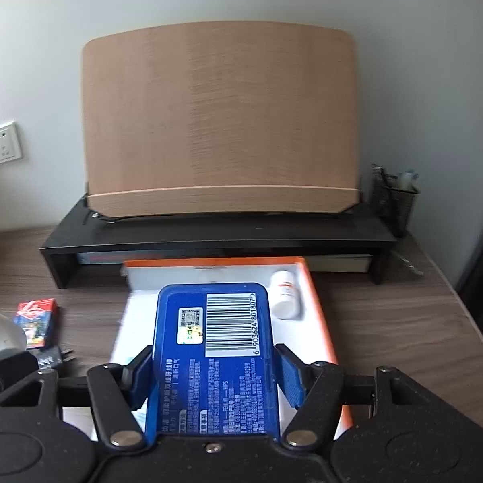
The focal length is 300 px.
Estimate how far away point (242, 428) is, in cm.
10.2
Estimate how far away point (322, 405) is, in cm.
6.8
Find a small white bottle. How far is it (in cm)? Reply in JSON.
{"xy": [285, 295], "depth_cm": 33.8}
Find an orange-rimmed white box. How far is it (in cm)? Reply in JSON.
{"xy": [319, 318], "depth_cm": 29.0}
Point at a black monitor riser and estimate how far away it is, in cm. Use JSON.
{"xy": [212, 233], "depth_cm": 37.1}
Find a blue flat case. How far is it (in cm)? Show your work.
Pixel: (214, 356)
Opposite edges: (153, 363), (271, 360)
Size in pixels = √((271 − 153)² + (363 − 360)²) = 118 px
Physical size ≈ 4.8 cm
Depth = focal length × physical size ÷ size in pixels = 300 × 4.8 ÷ 118 = 12.2 cm
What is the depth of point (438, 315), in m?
0.335
